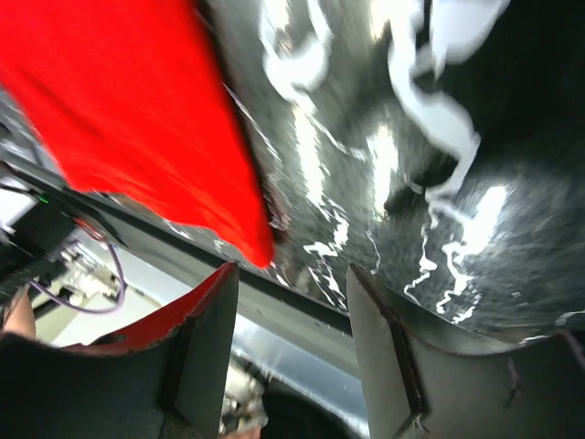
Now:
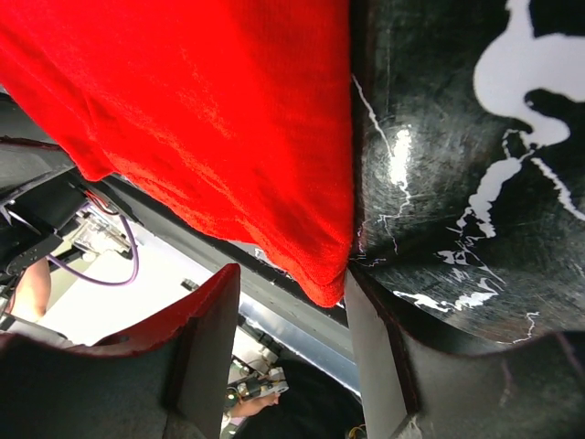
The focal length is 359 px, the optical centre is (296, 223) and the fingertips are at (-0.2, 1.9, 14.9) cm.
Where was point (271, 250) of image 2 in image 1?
[218, 227]
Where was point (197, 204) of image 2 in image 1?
[163, 196]
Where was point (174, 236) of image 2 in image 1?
[155, 253]
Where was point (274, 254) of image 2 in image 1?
[221, 230]
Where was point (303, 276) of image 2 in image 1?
[240, 241]
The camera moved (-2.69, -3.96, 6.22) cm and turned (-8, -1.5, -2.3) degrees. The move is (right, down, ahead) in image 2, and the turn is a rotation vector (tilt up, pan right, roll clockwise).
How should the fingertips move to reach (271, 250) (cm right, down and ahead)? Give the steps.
In image 1: (218, 227)
Lens distortion: small
Without the rotation = (218, 227) rotated by (8, 1.5, 2.3) degrees = (228, 174)
Shift in y = 174 - 250 = -76 px
Pixels from centre = 174 - 223 = -49 px
Depth = (focal length × move down - pixels from centre × move ahead) / shift = (359 × (-3.96) - (-49) × 6.22) / (-76) = (-1421.64 - (-304.78)) / (-76) = -1116.86 / (-76) = 14.7 cm
Right of the camera = (x - centre x) × depth / focal length = (271 - 296) × 14.7 / 359 = -1.0 cm
Down from the camera = (y - centre y) × depth / focal length = (250 - 223) × 14.7 / 359 = 1.1 cm
Offset = (right, down, depth) - fingertips = (-1.0, 1.1, 14.7) - (-0.2, 1.9, 14.9) = (-0.8, -0.8, -0.2) cm
Between the fingers? maybe
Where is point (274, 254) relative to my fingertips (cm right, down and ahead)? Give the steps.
In image 1: (221, 230)
Lens distortion: small
Without the rotation = (221, 230) rotated by (8, 1.5, 2.3) degrees = (231, 177)
Shift in y = 177 - 254 = -77 px
Pixels from centre = 177 - 223 = -46 px
Depth = (focal length × move down - pixels from centre × move ahead) / shift = (359 × (-3.96) - (-46) × 6.22) / (-77) = (-1421.64 - (-286.12)) / (-77) = -1135.52 / (-77) = 14.7 cm
Right of the camera = (x - centre x) × depth / focal length = (274 - 296) × 14.7 / 359 = -0.9 cm
Down from the camera = (y - centre y) × depth / focal length = (254 - 223) × 14.7 / 359 = 1.3 cm
Offset = (right, down, depth) - fingertips = (-0.9, 1.3, 14.7) - (-0.2, 1.9, 14.9) = (-0.7, -0.6, -0.2) cm
Between the fingers? yes
